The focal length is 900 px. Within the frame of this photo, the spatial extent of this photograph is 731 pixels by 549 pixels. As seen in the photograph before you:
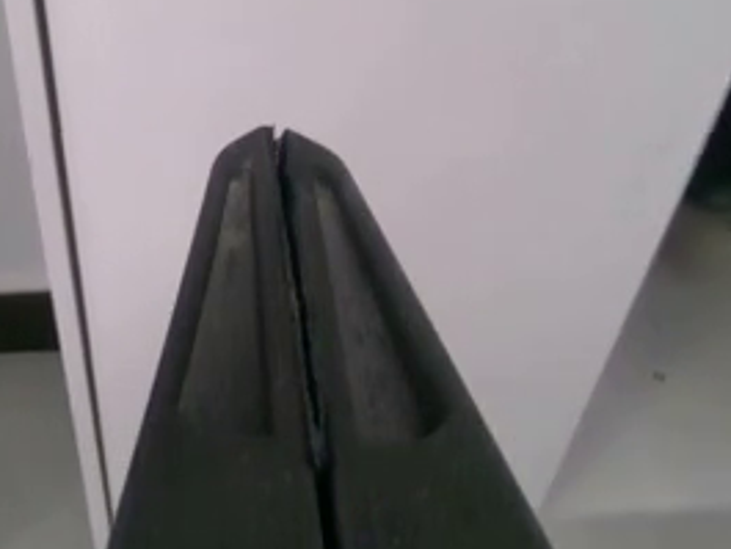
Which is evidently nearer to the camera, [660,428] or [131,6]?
[131,6]

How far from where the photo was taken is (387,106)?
337mm

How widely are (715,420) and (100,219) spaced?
1.549 feet

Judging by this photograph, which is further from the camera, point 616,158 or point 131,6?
point 616,158

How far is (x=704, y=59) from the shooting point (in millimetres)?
350

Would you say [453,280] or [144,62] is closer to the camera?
[144,62]

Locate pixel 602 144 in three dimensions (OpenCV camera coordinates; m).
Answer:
(0.089, -0.051, 0.371)

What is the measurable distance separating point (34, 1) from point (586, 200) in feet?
0.761

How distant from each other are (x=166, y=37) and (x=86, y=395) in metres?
0.197

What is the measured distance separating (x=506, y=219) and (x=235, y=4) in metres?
0.153

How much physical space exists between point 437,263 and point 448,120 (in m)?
0.076

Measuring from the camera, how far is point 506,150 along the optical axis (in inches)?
14.33

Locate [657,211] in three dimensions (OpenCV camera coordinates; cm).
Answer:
(11.7, -2.7, 40.2)

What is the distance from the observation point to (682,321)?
714 mm

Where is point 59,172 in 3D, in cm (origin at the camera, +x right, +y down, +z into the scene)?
(-11.5, -3.8, 32.8)

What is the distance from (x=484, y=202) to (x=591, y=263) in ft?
0.216

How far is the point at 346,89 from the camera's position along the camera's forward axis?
328 mm

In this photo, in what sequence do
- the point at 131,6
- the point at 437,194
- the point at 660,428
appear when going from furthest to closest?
the point at 660,428 → the point at 437,194 → the point at 131,6

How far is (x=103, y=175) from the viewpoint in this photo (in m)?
0.333

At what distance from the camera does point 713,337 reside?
2.317 ft

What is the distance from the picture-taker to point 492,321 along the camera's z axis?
0.436 meters

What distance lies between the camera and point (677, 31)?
1.113ft

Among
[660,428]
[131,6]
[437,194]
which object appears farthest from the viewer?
[660,428]
